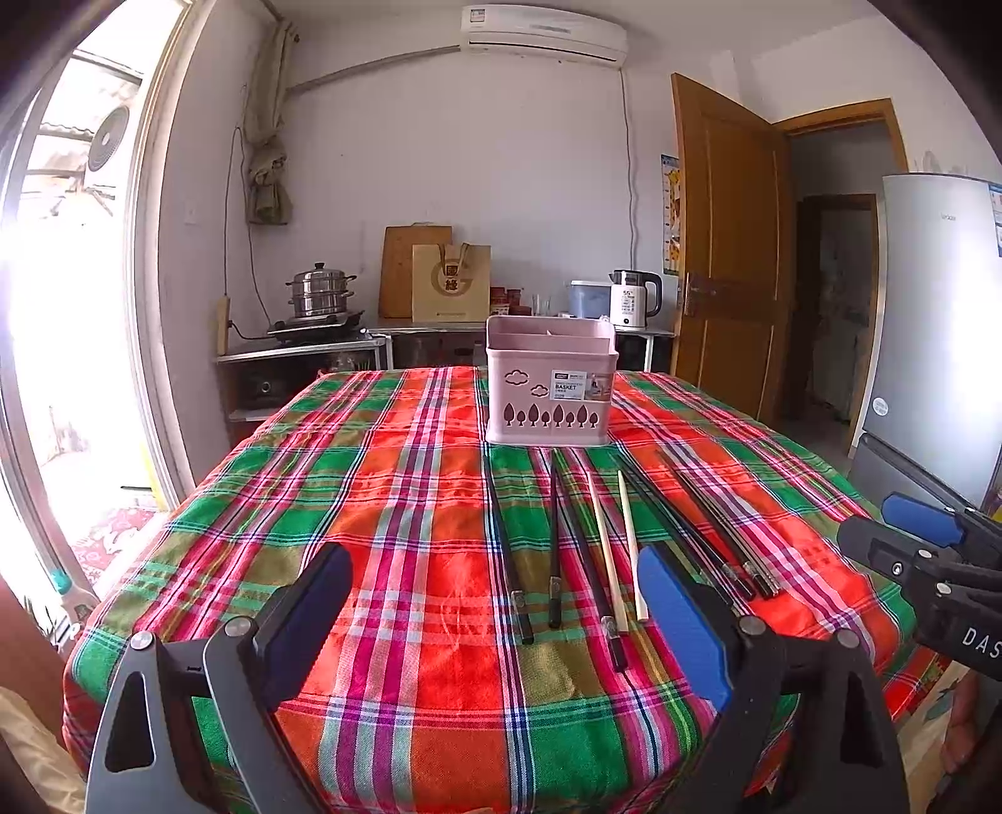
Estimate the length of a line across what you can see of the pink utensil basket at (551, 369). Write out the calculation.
Real span ≈ 13.9 cm
Edge pixels: (488, 380), (612, 383)
Apparent span = √((612 − 488)² + (383 − 380)²) = 124 px
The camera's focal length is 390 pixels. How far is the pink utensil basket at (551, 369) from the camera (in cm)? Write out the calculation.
Distance = focal length × real span / apparent span = 390 × 13.9 / 124 = 43.7 cm
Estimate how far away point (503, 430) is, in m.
0.446
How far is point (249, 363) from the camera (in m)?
1.362
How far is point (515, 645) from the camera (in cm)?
19.3
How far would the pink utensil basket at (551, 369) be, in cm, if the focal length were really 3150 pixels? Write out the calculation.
Distance = focal length × real span / apparent span = 3150 × 13.9 / 124 = 353.1 cm
